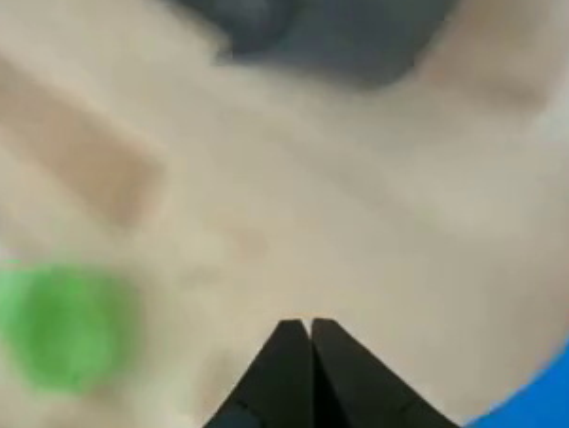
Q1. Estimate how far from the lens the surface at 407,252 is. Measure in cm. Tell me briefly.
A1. Roughly 23.0 centimeters from the viewpoint.

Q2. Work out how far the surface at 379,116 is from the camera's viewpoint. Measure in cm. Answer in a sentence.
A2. It's 23.9 centimeters away.

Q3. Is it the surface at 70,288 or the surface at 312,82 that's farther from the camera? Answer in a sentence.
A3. The farther one is the surface at 70,288.

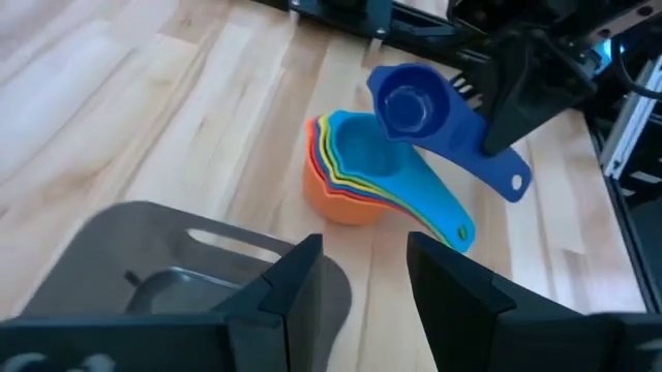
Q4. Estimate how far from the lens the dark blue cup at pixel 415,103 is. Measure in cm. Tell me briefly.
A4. Roughly 22.3 centimeters from the viewpoint.

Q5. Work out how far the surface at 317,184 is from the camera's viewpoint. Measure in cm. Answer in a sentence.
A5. It's 25.4 centimeters away.

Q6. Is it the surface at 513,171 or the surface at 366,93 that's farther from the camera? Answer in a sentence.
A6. The farther one is the surface at 366,93.

